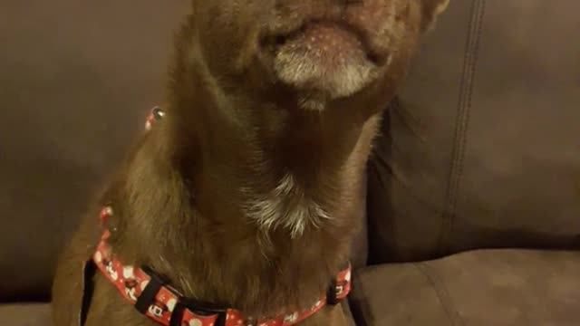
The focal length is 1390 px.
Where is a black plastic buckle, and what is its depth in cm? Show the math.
Location: (149, 291)
Endpoints: (141, 312), (155, 273)
Apparent span = √((155 − 141)² + (312 − 273)²) = 41 px
Physical span ≈ 2.6 cm
Distance = focal length × physical span / apparent span = 1390 × 2.6 / 41 = 88.1 cm
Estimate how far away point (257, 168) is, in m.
0.87
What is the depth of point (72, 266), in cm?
95.1
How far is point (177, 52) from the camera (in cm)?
87.7
